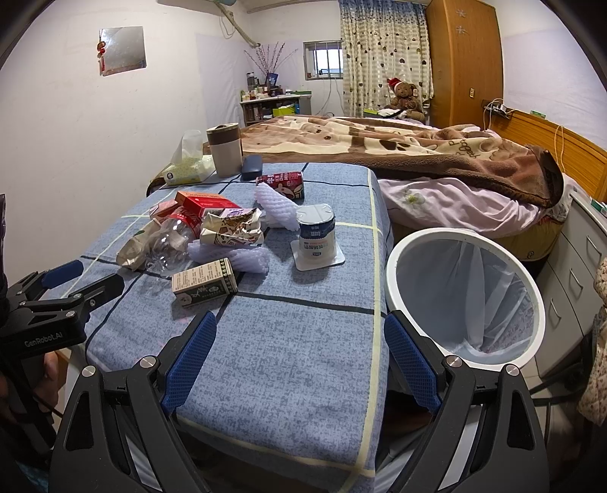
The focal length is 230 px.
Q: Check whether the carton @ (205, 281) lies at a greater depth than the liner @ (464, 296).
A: No.
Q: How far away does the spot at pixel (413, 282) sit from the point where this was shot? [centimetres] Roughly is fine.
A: 32
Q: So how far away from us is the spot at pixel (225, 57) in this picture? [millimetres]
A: 1737
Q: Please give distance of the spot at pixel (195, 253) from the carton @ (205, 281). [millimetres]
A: 66
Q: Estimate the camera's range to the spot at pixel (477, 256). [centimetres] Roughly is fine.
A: 30
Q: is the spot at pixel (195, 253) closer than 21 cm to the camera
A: No.
